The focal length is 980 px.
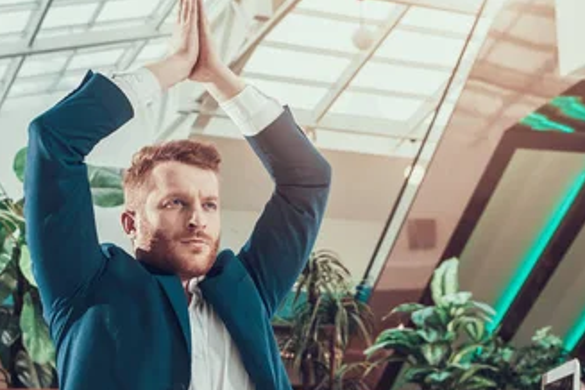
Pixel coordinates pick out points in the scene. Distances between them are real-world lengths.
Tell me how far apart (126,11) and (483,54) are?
19.8 feet

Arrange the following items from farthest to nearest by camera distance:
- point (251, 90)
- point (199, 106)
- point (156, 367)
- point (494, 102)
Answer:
point (199, 106)
point (494, 102)
point (251, 90)
point (156, 367)

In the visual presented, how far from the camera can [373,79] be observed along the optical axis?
13.5 m

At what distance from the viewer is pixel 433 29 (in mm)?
12838

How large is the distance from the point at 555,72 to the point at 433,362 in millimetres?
3394

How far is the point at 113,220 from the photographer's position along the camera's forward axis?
988 centimetres

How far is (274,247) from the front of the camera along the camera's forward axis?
67.8 inches

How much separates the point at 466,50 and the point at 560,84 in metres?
0.76

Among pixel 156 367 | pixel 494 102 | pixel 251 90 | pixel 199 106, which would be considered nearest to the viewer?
pixel 156 367

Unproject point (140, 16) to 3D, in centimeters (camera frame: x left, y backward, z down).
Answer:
(196, -1266, -229)

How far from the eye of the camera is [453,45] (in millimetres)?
13180

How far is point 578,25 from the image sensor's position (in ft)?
21.2

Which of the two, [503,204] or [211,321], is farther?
[503,204]

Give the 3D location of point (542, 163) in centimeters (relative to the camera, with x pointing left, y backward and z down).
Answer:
(-202, -800, -25)

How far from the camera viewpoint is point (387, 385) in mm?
7761

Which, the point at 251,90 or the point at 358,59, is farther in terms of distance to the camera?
the point at 358,59

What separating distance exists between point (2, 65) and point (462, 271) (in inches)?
289

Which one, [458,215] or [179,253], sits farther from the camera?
[458,215]

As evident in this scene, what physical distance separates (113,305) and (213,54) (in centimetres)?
46

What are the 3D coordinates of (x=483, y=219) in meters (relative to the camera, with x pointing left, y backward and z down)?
(-1.55, -8.00, 0.20)

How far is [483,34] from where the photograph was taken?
7.62 metres

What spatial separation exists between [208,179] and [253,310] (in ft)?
0.72

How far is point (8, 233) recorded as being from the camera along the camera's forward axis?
158 inches
